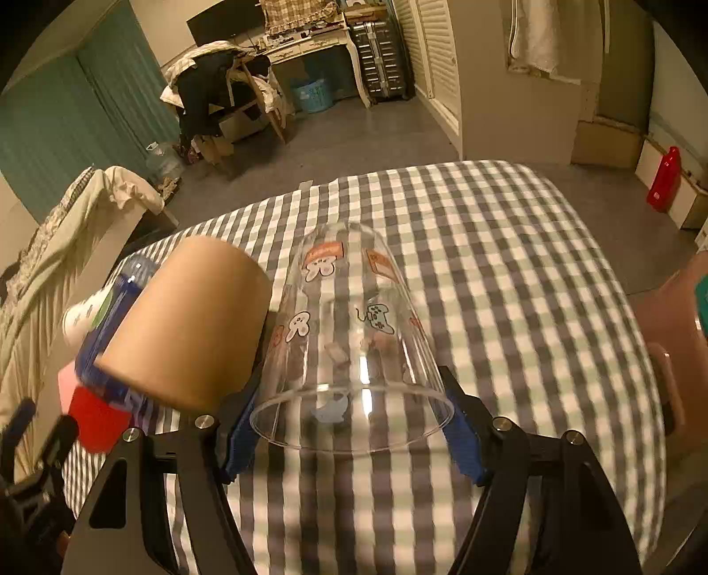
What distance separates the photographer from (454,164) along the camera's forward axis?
0.225 meters

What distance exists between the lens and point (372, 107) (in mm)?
1725

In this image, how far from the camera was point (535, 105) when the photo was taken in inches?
28.63

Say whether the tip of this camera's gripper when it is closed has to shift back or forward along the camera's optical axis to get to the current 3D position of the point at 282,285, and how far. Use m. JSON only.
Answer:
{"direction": "forward", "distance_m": 0.061}

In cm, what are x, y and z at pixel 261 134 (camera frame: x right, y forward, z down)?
(-80.1, 195.4, -140.7)

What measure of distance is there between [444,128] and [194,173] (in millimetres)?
2032

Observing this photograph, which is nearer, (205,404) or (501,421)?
(501,421)

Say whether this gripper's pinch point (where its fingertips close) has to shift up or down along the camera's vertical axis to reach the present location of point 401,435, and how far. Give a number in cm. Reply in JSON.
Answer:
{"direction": "down", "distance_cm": 2.4}

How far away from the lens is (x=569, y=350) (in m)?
0.116

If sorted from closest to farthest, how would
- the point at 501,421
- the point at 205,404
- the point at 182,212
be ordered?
the point at 501,421, the point at 205,404, the point at 182,212

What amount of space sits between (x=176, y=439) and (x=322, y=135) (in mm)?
1895

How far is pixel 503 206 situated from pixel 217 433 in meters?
0.226

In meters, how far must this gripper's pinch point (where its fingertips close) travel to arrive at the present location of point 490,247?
0.121

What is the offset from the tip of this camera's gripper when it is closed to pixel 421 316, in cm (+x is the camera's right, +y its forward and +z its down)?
(3.7, 2.4, -2.6)

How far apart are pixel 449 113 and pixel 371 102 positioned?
0.879m

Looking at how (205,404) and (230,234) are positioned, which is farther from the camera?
(230,234)

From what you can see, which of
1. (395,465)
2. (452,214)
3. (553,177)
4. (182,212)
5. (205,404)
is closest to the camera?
(205,404)

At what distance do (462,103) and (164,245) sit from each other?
3.551ft

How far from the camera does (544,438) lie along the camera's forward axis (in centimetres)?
6.2

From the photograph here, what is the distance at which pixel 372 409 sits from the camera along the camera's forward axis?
4.71 inches

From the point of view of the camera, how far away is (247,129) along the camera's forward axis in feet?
6.111

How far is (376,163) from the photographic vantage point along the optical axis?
1.212 meters

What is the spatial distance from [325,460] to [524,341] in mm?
123

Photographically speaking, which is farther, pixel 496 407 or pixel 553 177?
pixel 553 177

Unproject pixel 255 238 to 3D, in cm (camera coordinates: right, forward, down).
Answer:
(-8.7, 22.9, -5.2)

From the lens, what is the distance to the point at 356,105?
1.834 m

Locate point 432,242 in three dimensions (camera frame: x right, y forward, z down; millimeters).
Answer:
(54, 180, -37)
